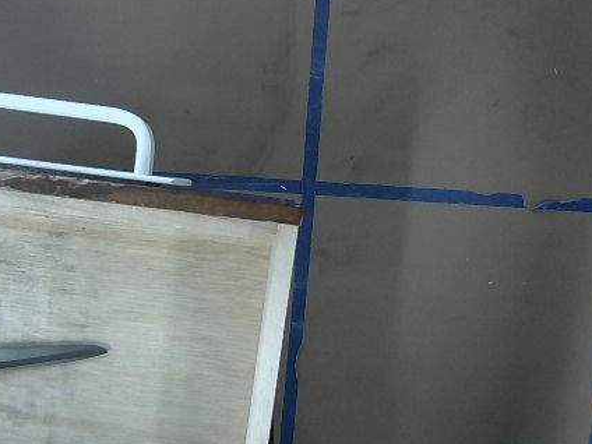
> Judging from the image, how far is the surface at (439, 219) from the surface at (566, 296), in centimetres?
11.1
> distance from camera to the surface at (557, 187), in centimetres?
46.5
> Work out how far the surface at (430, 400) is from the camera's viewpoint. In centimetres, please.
49.5
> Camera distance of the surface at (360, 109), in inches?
17.6
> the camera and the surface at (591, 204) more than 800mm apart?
no
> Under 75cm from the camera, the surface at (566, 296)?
yes
